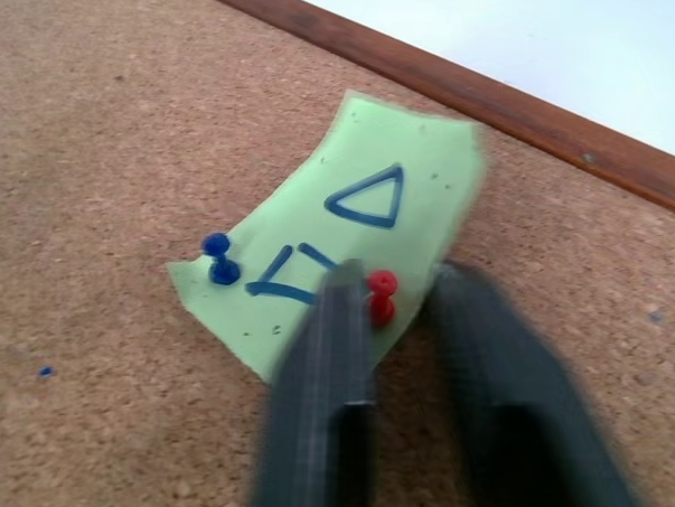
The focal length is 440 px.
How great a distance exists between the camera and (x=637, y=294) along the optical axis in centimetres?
10.1

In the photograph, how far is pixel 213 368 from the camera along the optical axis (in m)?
0.10

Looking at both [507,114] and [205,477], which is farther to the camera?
[507,114]

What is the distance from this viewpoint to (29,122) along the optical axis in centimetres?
14.4

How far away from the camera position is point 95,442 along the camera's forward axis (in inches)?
3.45

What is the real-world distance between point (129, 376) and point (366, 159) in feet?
0.27

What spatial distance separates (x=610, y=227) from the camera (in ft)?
0.37

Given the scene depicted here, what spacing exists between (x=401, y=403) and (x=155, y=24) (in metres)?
0.17

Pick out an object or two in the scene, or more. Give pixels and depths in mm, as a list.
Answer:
- green note [355,227]: 113 mm
- blue pushpin [218,257]: 101 mm
- red pushpin [381,288]: 88 mm

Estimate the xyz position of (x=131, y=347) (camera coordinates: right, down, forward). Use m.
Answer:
(-0.046, 0.021, 0.099)

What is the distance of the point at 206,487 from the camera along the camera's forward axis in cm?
8.3

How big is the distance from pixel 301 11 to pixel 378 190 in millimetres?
97

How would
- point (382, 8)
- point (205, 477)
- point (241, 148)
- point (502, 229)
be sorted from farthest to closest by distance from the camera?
point (382, 8) → point (241, 148) → point (502, 229) → point (205, 477)

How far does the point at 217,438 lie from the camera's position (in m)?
0.09

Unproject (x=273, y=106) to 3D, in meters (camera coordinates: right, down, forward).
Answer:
(-0.021, -0.048, 0.143)

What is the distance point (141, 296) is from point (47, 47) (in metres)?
0.13

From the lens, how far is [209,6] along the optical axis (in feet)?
0.59

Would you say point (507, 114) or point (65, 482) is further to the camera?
point (507, 114)
